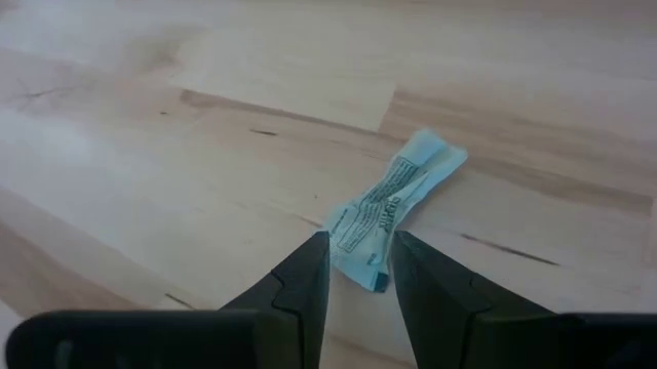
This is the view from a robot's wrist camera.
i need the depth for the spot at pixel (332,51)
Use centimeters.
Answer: I'd say 16 centimeters.
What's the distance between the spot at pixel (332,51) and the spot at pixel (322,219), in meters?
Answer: Around 0.08 meters.
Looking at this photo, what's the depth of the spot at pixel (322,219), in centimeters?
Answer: About 13 centimeters.
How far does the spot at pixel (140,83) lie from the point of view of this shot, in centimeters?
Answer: Estimated at 19 centimeters.
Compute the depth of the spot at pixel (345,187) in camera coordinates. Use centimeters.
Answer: Roughly 13 centimeters.
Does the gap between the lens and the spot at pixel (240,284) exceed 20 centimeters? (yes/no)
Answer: No
